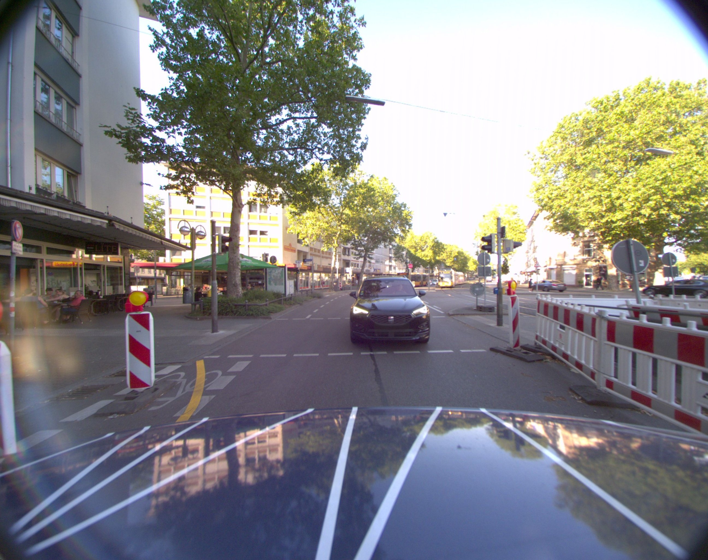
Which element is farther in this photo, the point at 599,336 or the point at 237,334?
the point at 237,334

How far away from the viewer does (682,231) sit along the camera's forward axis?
2951 centimetres

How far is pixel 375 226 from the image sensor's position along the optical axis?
41.3 meters

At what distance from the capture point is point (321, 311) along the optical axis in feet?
42.3

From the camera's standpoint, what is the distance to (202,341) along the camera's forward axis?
684 cm

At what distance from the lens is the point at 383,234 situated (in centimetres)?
5180

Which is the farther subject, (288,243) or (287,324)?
(288,243)

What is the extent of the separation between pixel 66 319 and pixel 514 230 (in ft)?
195

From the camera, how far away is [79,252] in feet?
37.3

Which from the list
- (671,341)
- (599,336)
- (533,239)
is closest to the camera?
(671,341)

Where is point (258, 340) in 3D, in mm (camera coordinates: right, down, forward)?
(-2795, 1652, 7176)

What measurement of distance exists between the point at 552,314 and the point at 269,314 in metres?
9.40

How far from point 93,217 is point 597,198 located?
3506 centimetres

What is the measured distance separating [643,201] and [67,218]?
37.3 m

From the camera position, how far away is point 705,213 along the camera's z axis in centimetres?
2557

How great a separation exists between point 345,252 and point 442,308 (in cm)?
4698

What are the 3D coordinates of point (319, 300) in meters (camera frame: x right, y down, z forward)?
(-2.79, 1.37, 19.31)

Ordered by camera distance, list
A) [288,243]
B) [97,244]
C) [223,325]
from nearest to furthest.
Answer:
[223,325]
[97,244]
[288,243]

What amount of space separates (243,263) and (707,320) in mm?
15308

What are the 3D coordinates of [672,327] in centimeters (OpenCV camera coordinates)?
(415, 58, 325)

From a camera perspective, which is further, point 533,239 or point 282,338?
point 533,239

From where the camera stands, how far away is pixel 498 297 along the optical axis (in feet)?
69.2

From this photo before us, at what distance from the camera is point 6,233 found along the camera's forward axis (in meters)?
4.89
